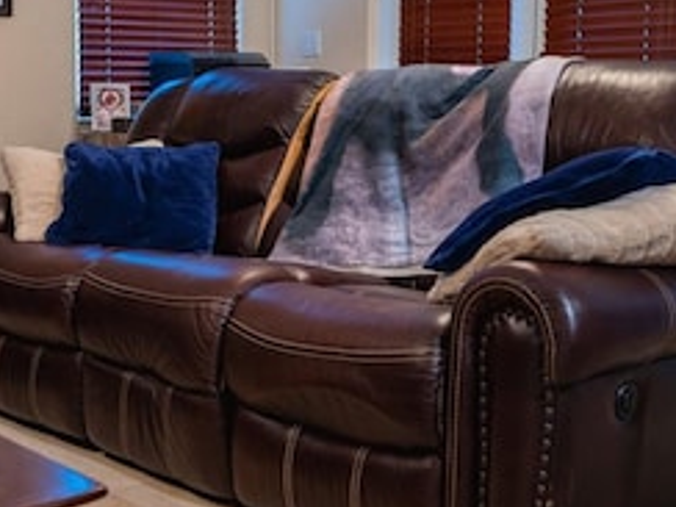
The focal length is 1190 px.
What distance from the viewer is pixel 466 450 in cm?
208

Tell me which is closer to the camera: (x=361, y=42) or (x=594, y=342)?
(x=594, y=342)

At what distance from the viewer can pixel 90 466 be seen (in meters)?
2.89

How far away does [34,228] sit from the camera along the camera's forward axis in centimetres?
329

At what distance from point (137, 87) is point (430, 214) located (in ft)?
8.55

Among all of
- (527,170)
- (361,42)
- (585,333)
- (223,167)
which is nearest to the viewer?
(585,333)

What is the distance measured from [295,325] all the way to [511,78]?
3.28ft

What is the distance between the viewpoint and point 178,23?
5.38 m

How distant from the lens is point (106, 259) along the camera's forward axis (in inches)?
113

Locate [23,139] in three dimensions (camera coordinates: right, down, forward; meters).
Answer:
(-1.31, -0.48, 4.86)

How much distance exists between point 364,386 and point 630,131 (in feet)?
3.00

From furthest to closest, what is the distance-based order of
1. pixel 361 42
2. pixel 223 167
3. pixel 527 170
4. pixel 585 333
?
pixel 361 42 > pixel 223 167 > pixel 527 170 > pixel 585 333

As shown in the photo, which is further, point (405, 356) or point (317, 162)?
point (317, 162)

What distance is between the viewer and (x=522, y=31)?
4.78 meters

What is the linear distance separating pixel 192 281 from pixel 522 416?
2.82ft

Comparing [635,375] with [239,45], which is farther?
[239,45]

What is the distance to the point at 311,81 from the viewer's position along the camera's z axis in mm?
3469

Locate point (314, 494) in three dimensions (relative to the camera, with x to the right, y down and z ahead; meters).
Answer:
(-0.05, 0.47, 2.32)

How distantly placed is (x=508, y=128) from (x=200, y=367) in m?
0.95

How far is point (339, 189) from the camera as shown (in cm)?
315

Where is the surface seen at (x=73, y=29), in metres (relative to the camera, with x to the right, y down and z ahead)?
(-1.13, -0.96, 4.98)

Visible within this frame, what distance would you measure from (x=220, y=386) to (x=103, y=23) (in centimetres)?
303

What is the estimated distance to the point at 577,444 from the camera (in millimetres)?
2070
